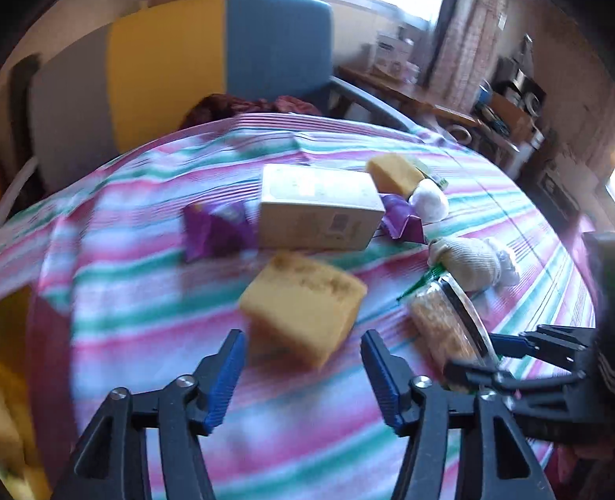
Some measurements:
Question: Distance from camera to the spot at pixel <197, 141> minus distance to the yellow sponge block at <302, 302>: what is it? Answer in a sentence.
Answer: Seen from the camera, the spot at pixel <197, 141> lies further off than the yellow sponge block at <302, 302> by about 16.3 centimeters.

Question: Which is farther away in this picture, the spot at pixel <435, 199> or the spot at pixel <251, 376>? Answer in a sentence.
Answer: Between the spot at pixel <435, 199> and the spot at pixel <251, 376>, the object deeper in the scene is the spot at pixel <435, 199>.

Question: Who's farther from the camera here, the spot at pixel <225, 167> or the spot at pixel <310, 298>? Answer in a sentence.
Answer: Checking the spot at pixel <225, 167> against the spot at pixel <310, 298>, the farther from the camera turns out to be the spot at pixel <225, 167>.

